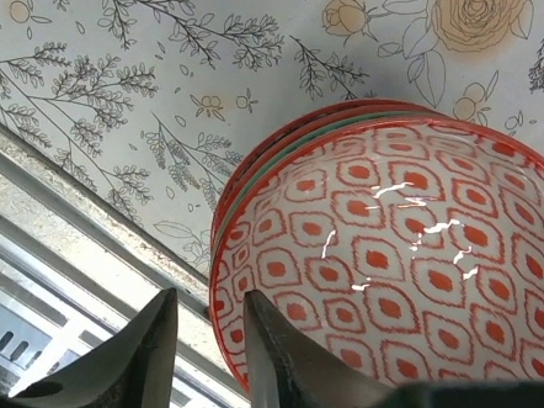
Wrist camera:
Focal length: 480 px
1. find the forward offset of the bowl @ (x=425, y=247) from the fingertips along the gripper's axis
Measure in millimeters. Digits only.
37
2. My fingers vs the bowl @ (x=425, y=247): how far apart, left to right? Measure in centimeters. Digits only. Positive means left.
-8.5
